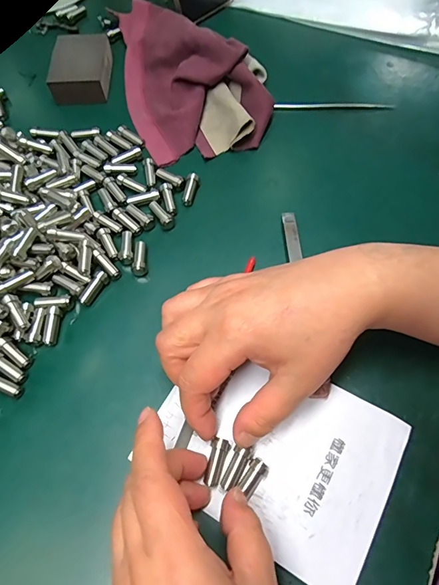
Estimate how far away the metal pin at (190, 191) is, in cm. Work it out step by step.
Edge pixels: (194, 172), (187, 206)
True size ~ 2.9 cm
Size in the image = sqrt((194 - 187)**2 + (206 - 172)**2) = 35 px
Focal length ~ 400 px
Depth = focal length * true size / size in the image = 400 * 2.9 / 35 = 33.1 cm
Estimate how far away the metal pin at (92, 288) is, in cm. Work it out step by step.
Edge pixels: (105, 272), (83, 305)
True size ~ 2.9 cm
Size in the image = sqrt((105 - 83)**2 + (305 - 272)**2) = 40 px
Depth = focal length * true size / size in the image = 400 * 2.9 / 40 = 29.0 cm
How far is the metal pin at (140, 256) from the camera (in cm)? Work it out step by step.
Edge pixels: (139, 240), (139, 277)
True size ~ 2.8 cm
Size in the image = 277 - 240 = 37 px
Depth = focal length * true size / size in the image = 400 * 2.8 / 37 = 30.3 cm
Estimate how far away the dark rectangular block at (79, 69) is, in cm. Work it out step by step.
Edge pixels: (79, 34), (79, 104)
True size ~ 6.7 cm
Size in the image = 104 - 34 = 70 px
Depth = focal length * true size / size in the image = 400 * 6.7 / 70 = 38.3 cm
